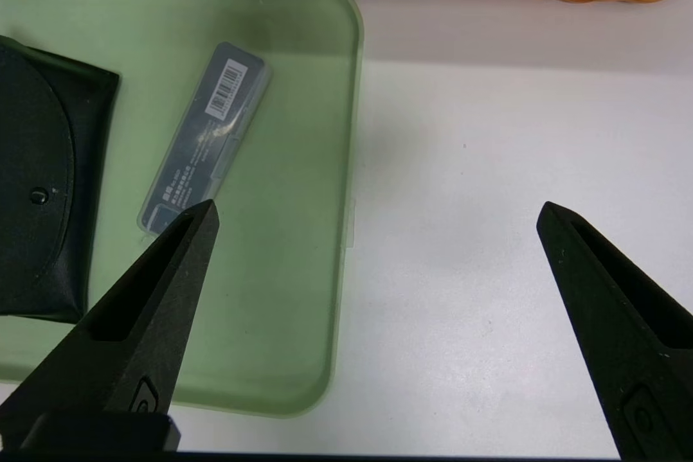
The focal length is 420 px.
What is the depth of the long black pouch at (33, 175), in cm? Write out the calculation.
Real size: about 16.0 cm
Endpoints: (19, 315), (47, 53)
Size in the image = sqrt((47 - 19)^2 + (315 - 53)^2) = 263 px
Depth = focal length * real size / size in the image = 420 * 16.0 / 263 = 25.6 cm
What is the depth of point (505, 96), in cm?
25.1
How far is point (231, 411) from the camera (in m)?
0.27
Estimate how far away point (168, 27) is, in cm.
26.3
